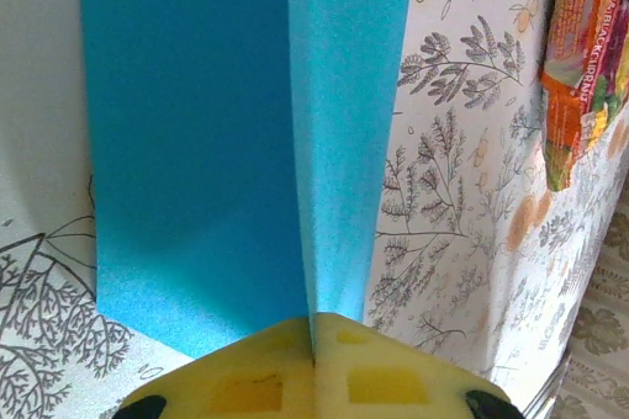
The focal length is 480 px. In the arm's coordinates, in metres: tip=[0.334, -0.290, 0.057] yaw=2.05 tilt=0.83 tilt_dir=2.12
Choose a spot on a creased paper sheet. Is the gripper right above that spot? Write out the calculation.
Creased paper sheet: pixel (216, 89)
Going straight down, the gripper lands at: (236, 287)
Offset right in the picture ~ 0.002 m
Offset up in the picture ~ 0.045 m
Picture right, in the arm's axes = (cos(yaw), sin(yaw)) = (cos(2.05), sin(2.05)) = (-0.461, 0.887)
Picture up, in the arm's axes = (-sin(yaw), cos(yaw)) = (-0.887, -0.461)
Move = offset right * picture right + offset up * picture up = 0.002 * (-0.461, 0.887) + 0.045 * (-0.887, -0.461) = (-0.041, -0.019) m
New position = tip + move = (0.334, -0.290) + (-0.041, -0.019) = (0.293, -0.309) m
Distance to move = sqrt((-0.041)**2 + (-0.019)**2) = 0.045 m
Lined up (within 0.02 m)? 0.045 >= 0.02, so no
